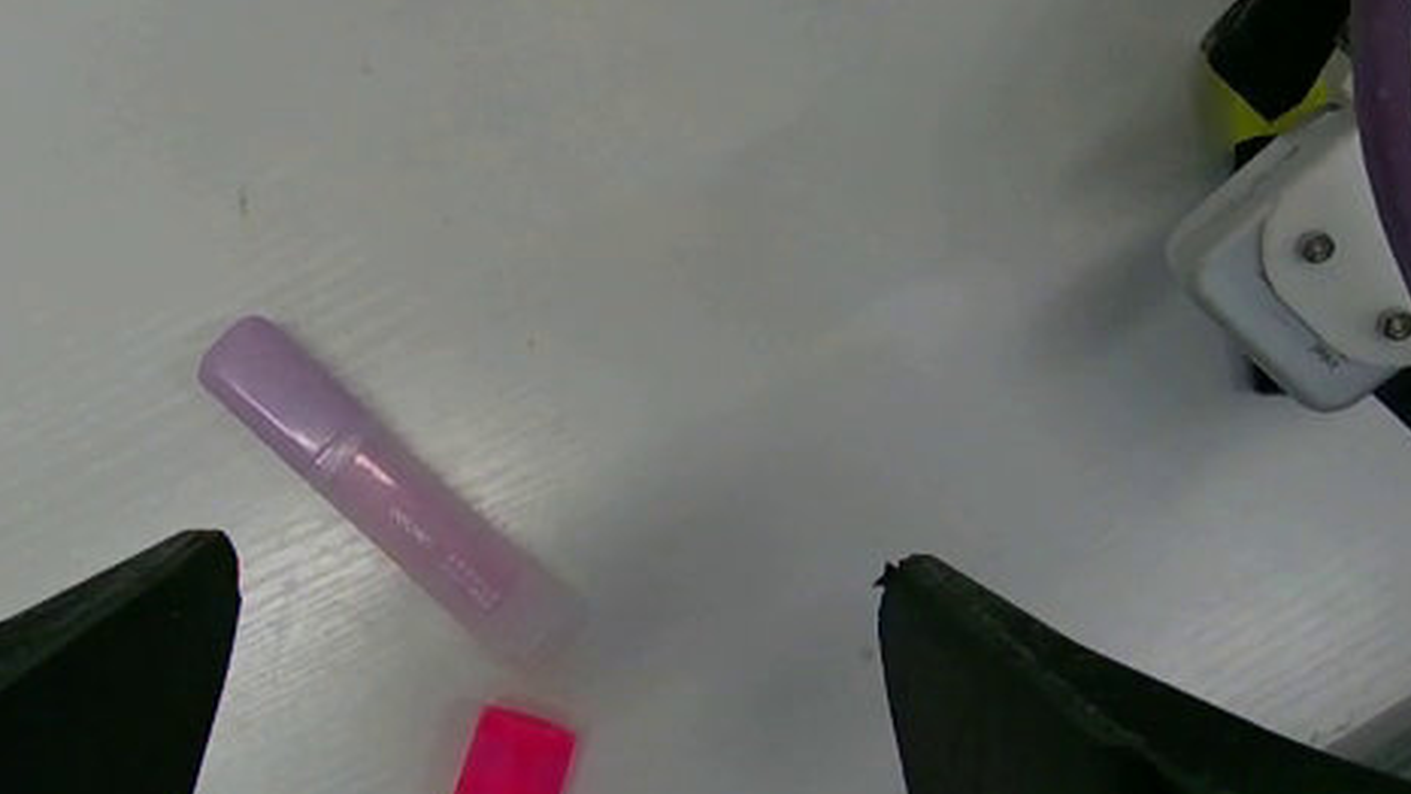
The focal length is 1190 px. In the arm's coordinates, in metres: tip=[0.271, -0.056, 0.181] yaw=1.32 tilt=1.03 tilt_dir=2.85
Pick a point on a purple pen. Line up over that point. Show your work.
Purple pen: pixel (258, 374)
Where the gripper would land: (534, 590)
Error right in the image ≈ -0.072 m
Error up in the image ≈ 0.054 m
Image right, in the arm's axes = (cos(yaw), sin(yaw)) = (cos(1.32), sin(1.32)) = (0.248, 0.969)
Image up, in the arm's axes = (-sin(yaw), cos(yaw)) = (-0.969, 0.248)
Move = error right × image right + error up × image up = -0.072 × (0.248, 0.969) + 0.054 × (-0.969, 0.248) = (-0.070, -0.056) m
Goal = tip + move = (0.271, -0.056) + (-0.070, -0.056) = (0.201, -0.112) m
Length of the move = √((-0.070)² + (-0.056)²) = 0.090 m
Lined up before the move (within 0.02 m)? 0.090 ≥ 0.02, so no
